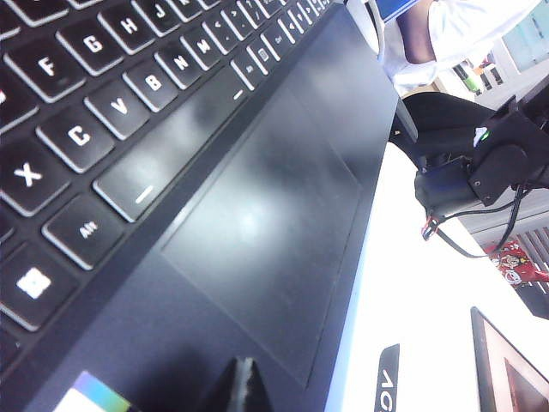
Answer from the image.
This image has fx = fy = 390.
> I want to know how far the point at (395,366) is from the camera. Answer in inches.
The distance between the lens and the point at (395,366) is 11.9 inches.
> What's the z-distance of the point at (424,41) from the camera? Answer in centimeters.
The range from the camera to the point at (424,41) is 100.6 centimeters.
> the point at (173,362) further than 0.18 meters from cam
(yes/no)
No
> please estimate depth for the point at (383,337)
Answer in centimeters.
From where the picture was taken, the point at (383,337) is about 30.5 centimeters away.
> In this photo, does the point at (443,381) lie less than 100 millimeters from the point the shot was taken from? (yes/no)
No
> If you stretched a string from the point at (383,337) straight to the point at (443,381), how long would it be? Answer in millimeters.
distance from the point at (383,337) to the point at (443,381) is roughly 89 millimeters
